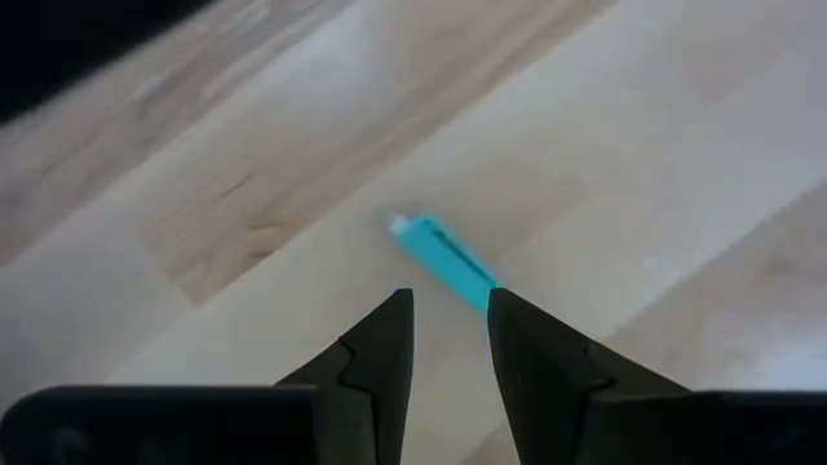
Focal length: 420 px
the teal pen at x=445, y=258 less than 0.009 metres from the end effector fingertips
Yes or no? No
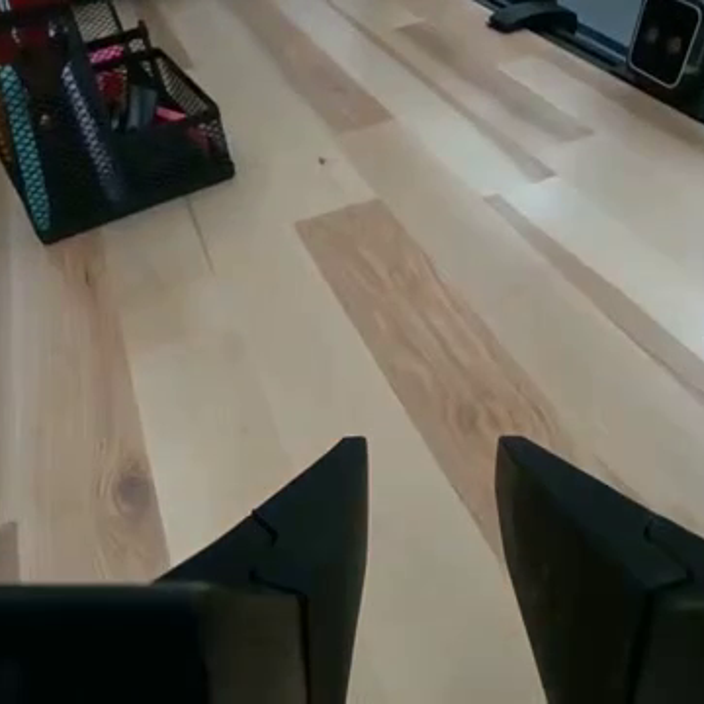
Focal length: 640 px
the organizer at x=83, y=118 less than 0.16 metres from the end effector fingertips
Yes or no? No
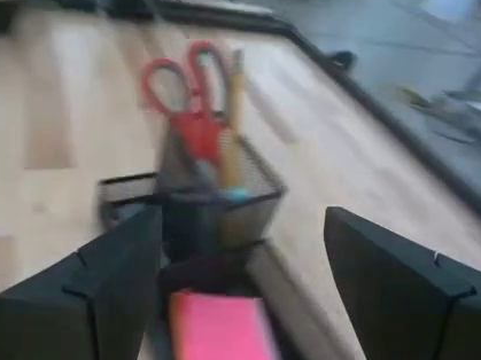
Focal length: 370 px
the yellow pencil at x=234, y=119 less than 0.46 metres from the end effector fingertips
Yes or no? Yes
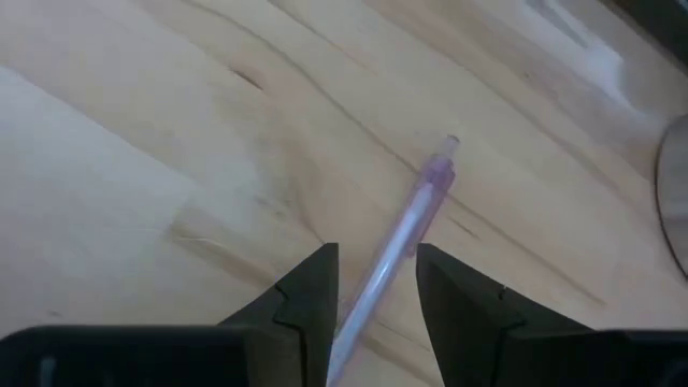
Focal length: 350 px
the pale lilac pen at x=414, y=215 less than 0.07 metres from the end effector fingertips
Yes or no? Yes
